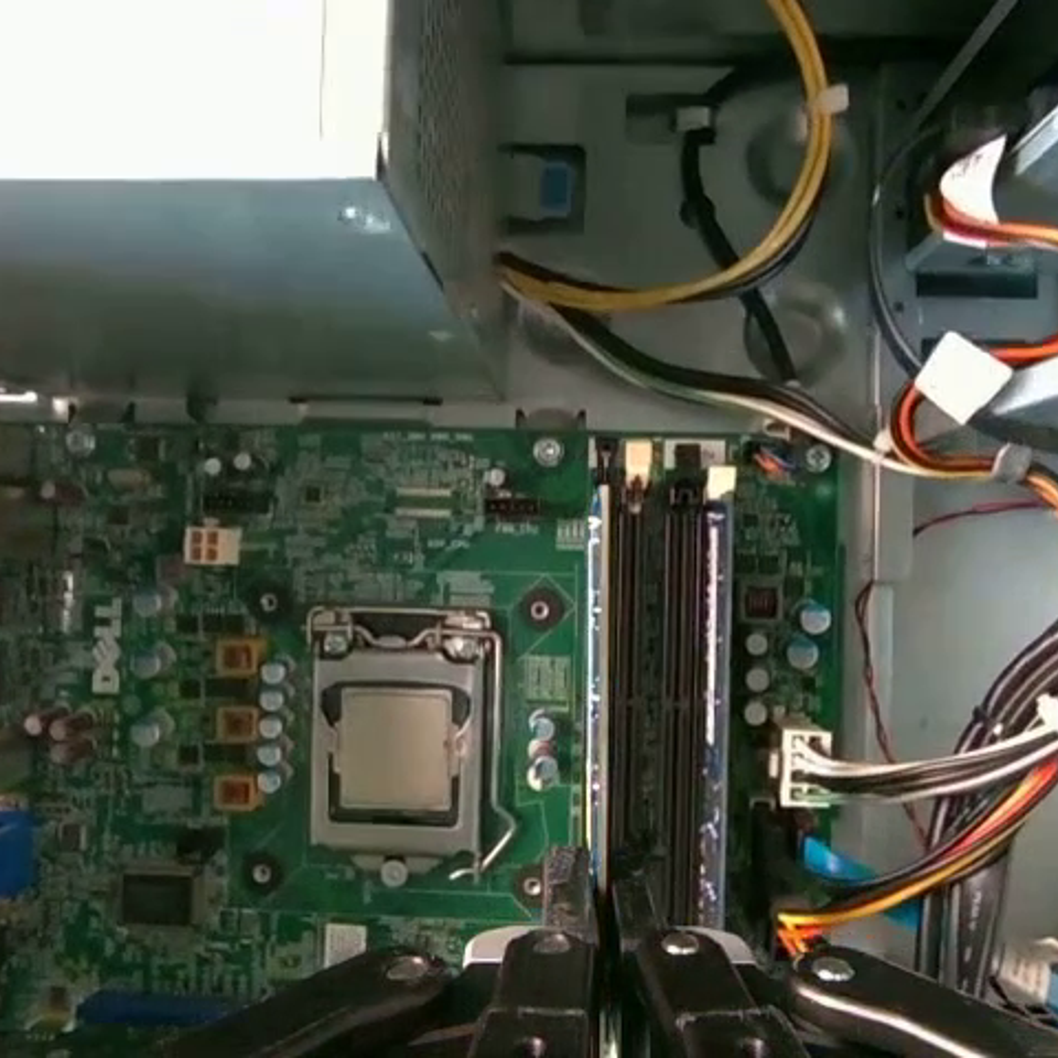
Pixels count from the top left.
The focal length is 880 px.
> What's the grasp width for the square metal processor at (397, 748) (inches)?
1.3 inches
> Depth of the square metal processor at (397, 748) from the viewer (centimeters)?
23.4 centimeters
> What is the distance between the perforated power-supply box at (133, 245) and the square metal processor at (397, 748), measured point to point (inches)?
5.8 inches
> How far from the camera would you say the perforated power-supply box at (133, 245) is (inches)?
4.9 inches
